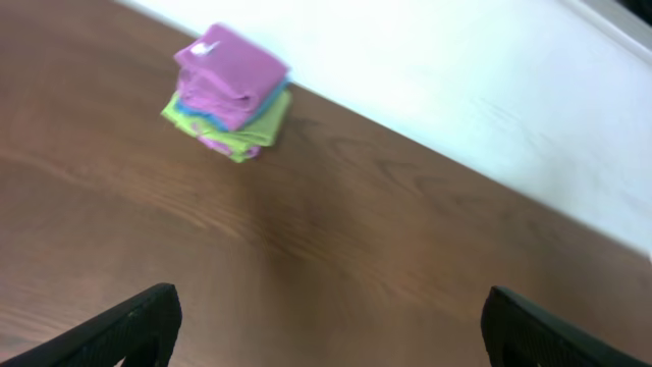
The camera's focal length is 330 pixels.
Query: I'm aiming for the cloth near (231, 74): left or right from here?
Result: In this image, the cloth near (231, 74) sits on the gripper's left.
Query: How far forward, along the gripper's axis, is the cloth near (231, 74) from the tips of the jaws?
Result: Only counting the approach direction, the cloth near (231, 74) is forward of the fingertip plane by 0.425 m.
